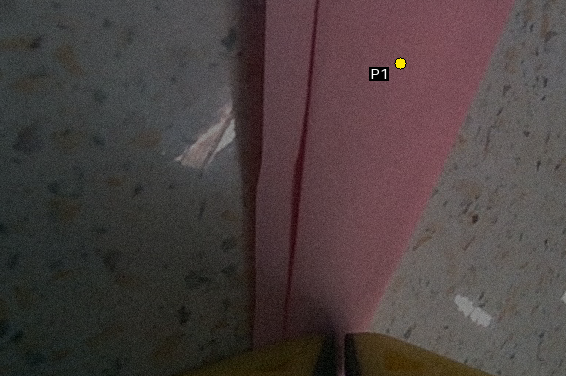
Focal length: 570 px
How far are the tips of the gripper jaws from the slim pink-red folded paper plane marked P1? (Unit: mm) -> ~49mm
